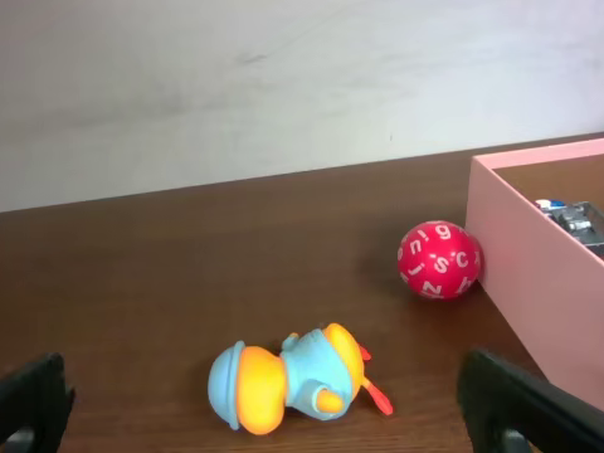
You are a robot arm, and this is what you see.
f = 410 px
Suppose the red numbered ball was the goal and the gripper had been traveling to the left as the camera sees it. Has it overshot or stopped short? Overshot.
Looking through the wrist camera, on which side of the gripper would you not find the red numbered ball: right or left? Left.
